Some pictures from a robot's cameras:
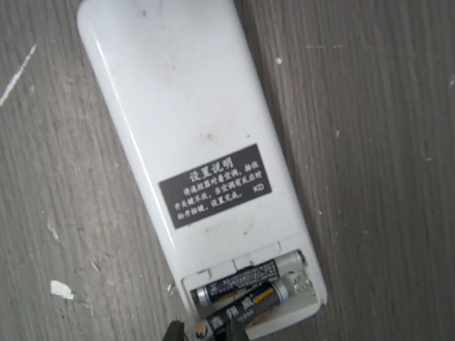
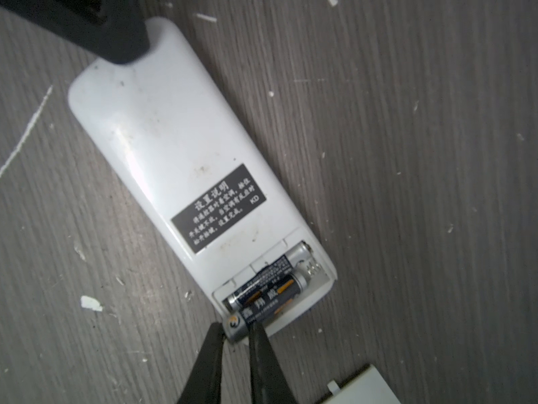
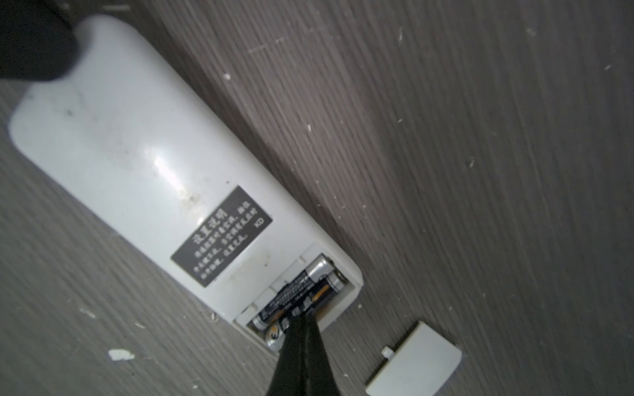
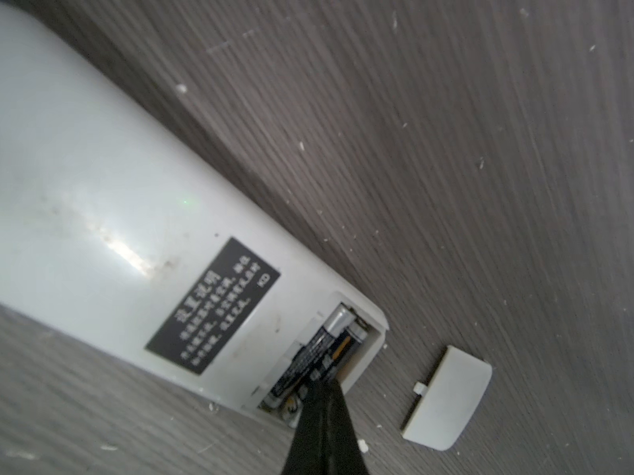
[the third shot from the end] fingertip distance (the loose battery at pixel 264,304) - 16 millimetres
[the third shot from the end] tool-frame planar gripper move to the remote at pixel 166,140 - Left by 27 millimetres and up by 69 millimetres
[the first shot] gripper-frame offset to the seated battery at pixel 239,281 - Right by 12 millimetres, up by 13 millimetres and forward by 11 millimetres
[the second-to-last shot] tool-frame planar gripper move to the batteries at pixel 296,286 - Left by 2 millimetres and up by 17 millimetres
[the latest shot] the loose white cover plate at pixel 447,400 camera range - 132 millimetres
